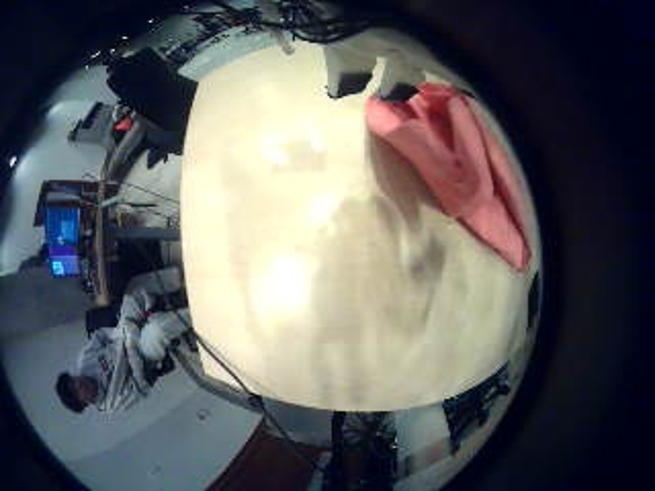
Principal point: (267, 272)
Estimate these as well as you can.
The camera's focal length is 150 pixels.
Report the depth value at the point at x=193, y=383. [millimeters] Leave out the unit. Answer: 1481
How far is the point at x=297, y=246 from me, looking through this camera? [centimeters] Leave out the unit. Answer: 16.7
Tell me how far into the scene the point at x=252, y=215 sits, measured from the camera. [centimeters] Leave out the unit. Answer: 18.5
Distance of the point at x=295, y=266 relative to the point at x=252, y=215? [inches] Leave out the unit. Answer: 3.3
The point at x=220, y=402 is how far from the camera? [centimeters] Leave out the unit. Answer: 128.5
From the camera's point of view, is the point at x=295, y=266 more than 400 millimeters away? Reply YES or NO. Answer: NO
